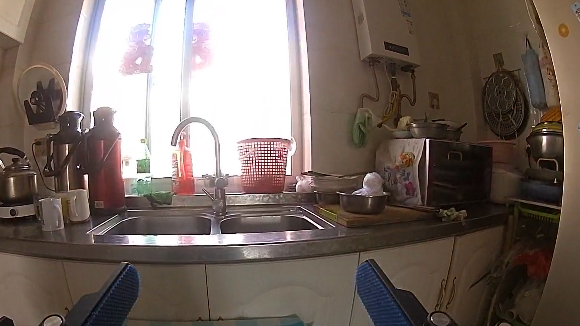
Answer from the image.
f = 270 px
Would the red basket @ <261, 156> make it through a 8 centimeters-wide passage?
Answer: No
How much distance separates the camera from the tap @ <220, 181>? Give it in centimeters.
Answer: ~99 centimeters
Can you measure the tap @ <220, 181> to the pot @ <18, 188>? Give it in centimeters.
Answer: ~83 centimeters
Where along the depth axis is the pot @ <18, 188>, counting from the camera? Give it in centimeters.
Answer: ~77 centimeters
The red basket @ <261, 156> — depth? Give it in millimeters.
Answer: ~1074 millimeters
